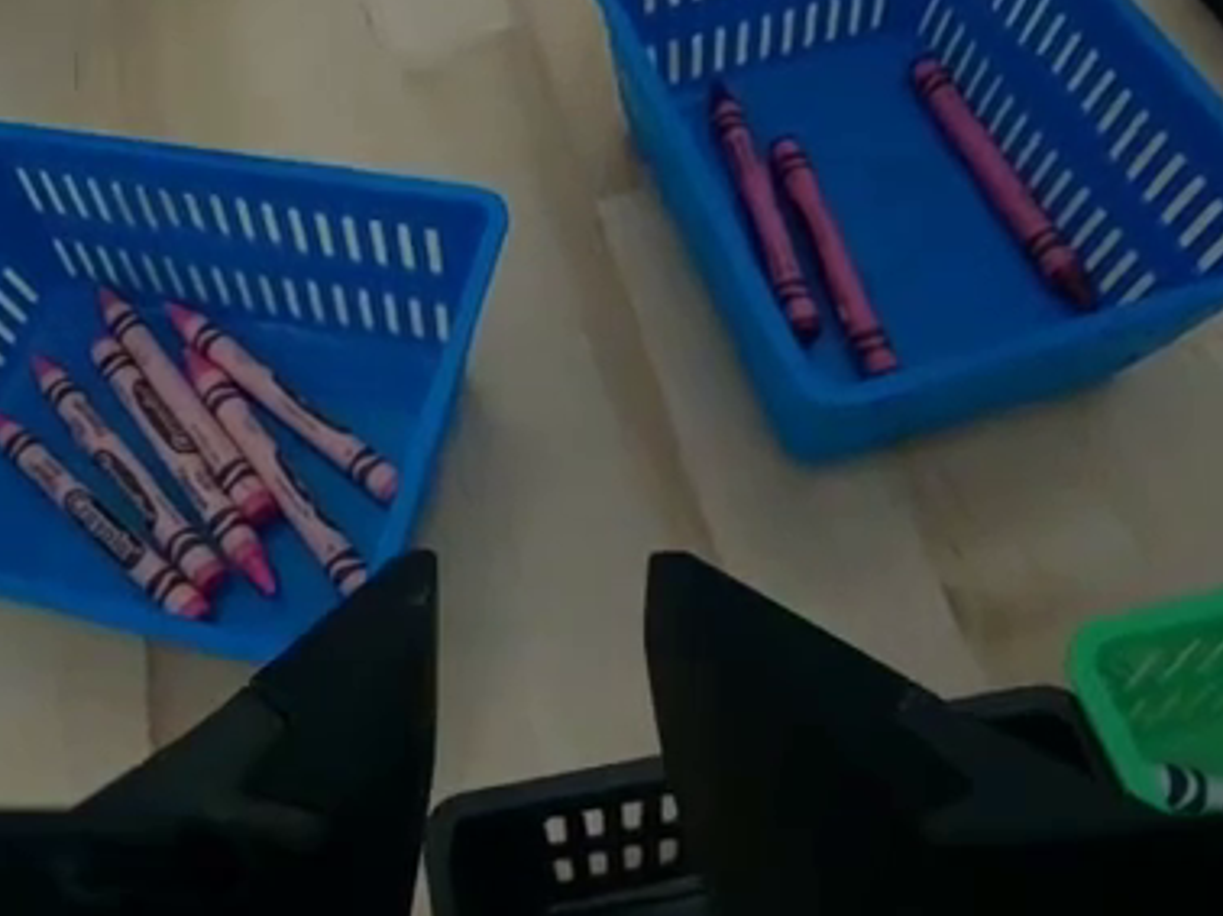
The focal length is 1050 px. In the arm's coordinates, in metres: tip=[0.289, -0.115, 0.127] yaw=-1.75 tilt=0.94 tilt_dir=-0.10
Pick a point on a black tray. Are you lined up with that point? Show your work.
Black tray: pixel (603, 869)
Going straight down, the gripper lands at: (576, 799)
Gap right in the image ≈ 0.004 m
Gap up in the image ≈ -0.005 m
Image right, in the arm's axes = (cos(yaw), sin(yaw)) = (cos(-1.75), sin(-1.75)) = (-0.178, -0.984)
Image up, in the arm's axes = (-sin(yaw), cos(yaw)) = (0.984, -0.178)
Move = gap right × image right + gap up × image up = 0.004 × (-0.178, -0.984) + (-0.005) × (0.984, -0.178) = (-0.006, -0.003) m
New position = tip + move = (0.289, -0.115) + (-0.006, -0.003) = (0.283, -0.118) m
Length of the move = √((-0.006)² + (-0.003)²) = 0.007 m
Lined up (within 0.02 m)? 0.007 < 0.02, so yes
